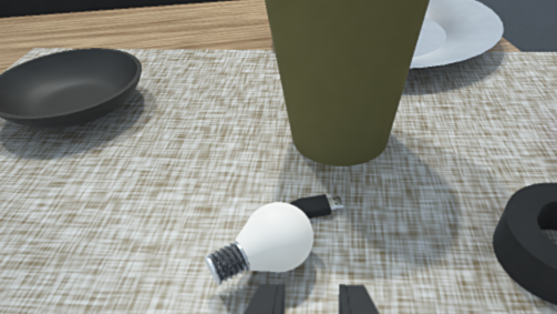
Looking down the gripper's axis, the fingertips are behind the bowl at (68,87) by 8.0 in.
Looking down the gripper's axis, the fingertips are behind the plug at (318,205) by 3.4 in.
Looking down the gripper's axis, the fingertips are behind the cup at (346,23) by 3.0 in.
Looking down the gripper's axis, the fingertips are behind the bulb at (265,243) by 1.7 in.
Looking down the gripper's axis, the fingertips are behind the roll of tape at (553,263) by 1.5 in.
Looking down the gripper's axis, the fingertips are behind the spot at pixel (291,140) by 5.8 in.
